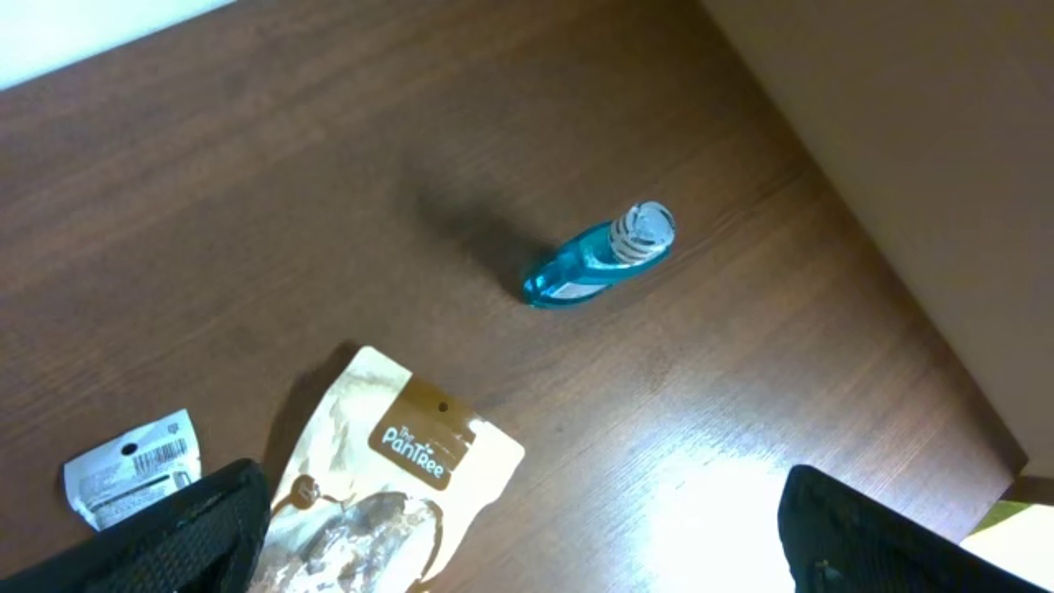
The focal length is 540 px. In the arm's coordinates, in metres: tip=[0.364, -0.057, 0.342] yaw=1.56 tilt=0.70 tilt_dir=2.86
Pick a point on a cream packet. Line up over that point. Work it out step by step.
Cream packet: at (404, 462)
Spot straight below the gripper: (429, 439)
Gap right in the image ≈ -0.018 m
Gap up in the image ≈ -0.016 m
Image right, in the arm's axes = (cos(yaw), sin(yaw)) = (cos(1.56), sin(1.56)) = (0.011, 1.000)
Image up, in the arm's axes = (-sin(yaw), cos(yaw)) = (-1.000, 0.011)
Move = gap right * image right + gap up * image up = -0.018 * (0.011, 1.000) + (-0.016) * (-1.000, 0.011) = (0.016, -0.018) m
Goal = tip + move = (0.364, -0.057) + (0.016, -0.018) = (0.380, -0.075) m
Length of the move = sqrt(0.016^2 + (-0.018)^2) = 0.024 m
Lined up already (within 0.02 m)? 0.024 >= 0.02, so no
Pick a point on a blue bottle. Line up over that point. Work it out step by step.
Blue bottle: at (623, 246)
Spot straight below the gripper: (429, 439)
Gap right in the image ≈ 0.105 m
Gap up in the image ≈ 0.118 m
Image right, in the arm's axes = (cos(yaw), sin(yaw)) = (cos(1.56), sin(1.56)) = (0.011, 1.000)
Image up, in the arm's axes = (-sin(yaw), cos(yaw)) = (-1.000, 0.011)
Move = gap right * image right + gap up * image up = 0.105 * (0.011, 1.000) + 0.118 * (-1.000, 0.011) = (-0.117, 0.106) m
Goal = tip + move = (0.364, -0.057) + (-0.117, 0.106) = (0.247, 0.049) m
Length of the move = sqrt((-0.117)^2 + 0.106^2) = 0.158 m
Lined up already (within 0.02 m)? 0.158 >= 0.02, so no
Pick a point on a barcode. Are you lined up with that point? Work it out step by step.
Barcode: at (158, 455)
Spot straight below the gripper: (429, 439)
Gap right in the image ≈ -0.188 m
Gap up in the image ≈ -0.013 m
Image right, in the arm's axes = (cos(yaw), sin(yaw)) = (cos(1.56), sin(1.56)) = (0.011, 1.000)
Image up, in the arm's axes = (-sin(yaw), cos(yaw)) = (-1.000, 0.011)
Move = gap right * image right + gap up * image up = -0.188 * (0.011, 1.000) + (-0.013) * (-1.000, 0.011) = (0.011, -0.188) m
Goal = tip + move = (0.364, -0.057) + (0.011, -0.188) = (0.375, -0.245) m
Length of the move = sqrt(0.011^2 + (-0.188)^2) = 0.188 m
Lined up (within 0.02 m)? 0.188 >= 0.02, so no
